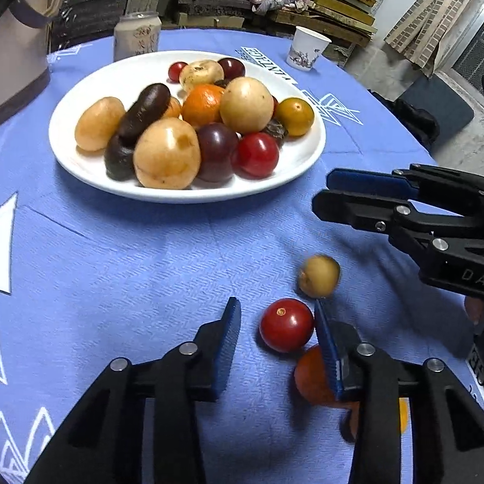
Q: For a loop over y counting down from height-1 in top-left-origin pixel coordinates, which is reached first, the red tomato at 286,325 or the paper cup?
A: The red tomato.
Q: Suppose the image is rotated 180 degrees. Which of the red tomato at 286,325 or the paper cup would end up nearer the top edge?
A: The red tomato.
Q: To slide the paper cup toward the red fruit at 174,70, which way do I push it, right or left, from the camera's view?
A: Left.
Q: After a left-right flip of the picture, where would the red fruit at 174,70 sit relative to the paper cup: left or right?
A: Right.
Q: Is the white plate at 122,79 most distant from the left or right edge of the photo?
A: Right.
